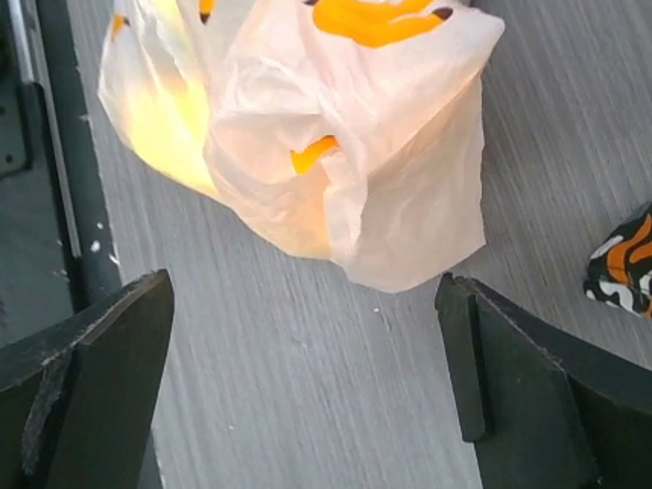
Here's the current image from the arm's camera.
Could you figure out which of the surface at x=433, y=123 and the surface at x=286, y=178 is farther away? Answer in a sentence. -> Of the two, the surface at x=433, y=123 and the surface at x=286, y=178, the farther is the surface at x=286, y=178.
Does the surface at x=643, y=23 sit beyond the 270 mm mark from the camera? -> yes
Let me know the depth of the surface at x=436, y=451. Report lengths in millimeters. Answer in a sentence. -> The z-distance from the camera to the surface at x=436, y=451 is 367 mm.
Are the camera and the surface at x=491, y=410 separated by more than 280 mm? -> no
